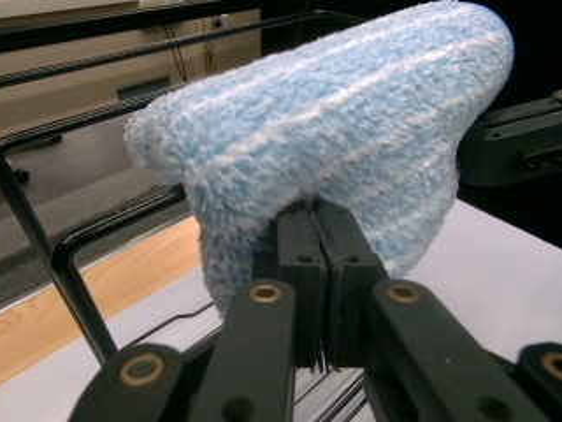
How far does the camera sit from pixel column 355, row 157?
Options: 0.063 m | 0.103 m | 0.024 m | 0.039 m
0.103 m
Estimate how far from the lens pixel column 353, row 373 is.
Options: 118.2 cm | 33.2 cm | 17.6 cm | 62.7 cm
33.2 cm
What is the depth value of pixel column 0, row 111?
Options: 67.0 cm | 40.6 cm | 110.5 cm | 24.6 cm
110.5 cm
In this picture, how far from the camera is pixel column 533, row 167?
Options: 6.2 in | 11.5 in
6.2 in
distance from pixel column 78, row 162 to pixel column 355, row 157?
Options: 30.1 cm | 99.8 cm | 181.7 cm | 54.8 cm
181.7 cm
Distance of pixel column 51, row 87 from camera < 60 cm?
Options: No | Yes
No
